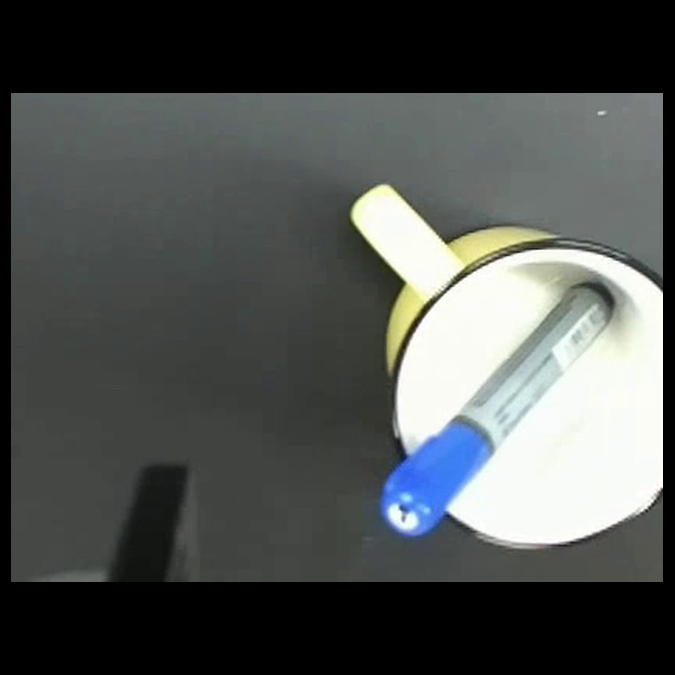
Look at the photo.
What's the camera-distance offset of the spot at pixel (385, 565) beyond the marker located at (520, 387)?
Approx. 84 millimetres

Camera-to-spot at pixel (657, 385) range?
Approx. 364 millimetres

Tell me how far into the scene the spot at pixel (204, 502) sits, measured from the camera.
Approx. 441 millimetres

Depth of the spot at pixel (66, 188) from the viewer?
Approx. 415 millimetres

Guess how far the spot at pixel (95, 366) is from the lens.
Approx. 429 millimetres

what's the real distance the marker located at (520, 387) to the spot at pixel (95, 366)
Approx. 163 millimetres

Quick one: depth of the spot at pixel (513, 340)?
Approx. 399 millimetres

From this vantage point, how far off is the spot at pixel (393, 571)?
Approx. 449 millimetres

